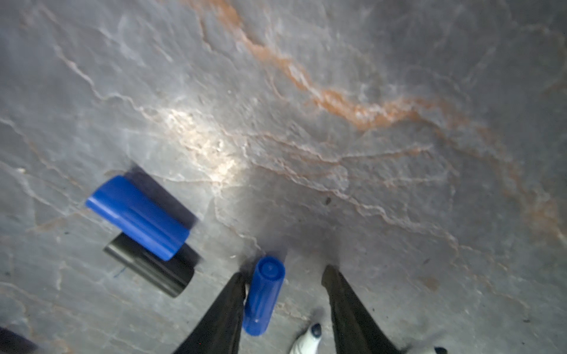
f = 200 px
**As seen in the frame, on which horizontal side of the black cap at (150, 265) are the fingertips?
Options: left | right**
right

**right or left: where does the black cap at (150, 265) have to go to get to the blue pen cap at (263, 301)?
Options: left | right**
right

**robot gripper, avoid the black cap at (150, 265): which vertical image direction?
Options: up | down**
down

